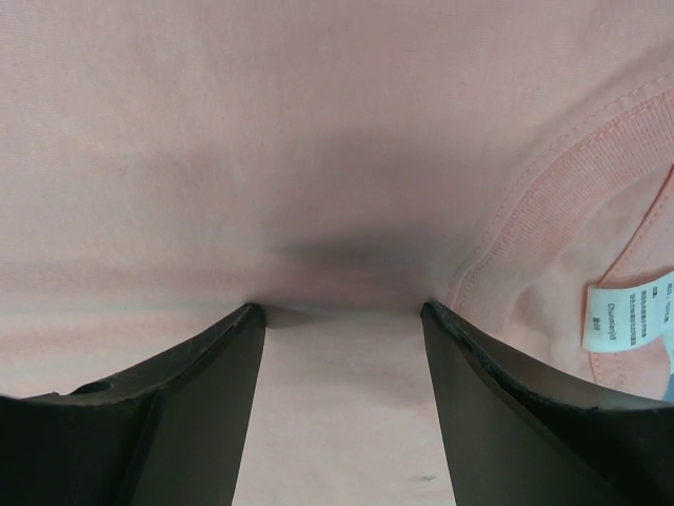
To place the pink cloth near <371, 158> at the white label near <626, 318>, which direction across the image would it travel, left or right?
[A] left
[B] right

B

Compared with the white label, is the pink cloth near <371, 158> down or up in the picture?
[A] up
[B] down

A

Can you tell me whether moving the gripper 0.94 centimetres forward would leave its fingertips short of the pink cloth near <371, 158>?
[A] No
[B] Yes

B

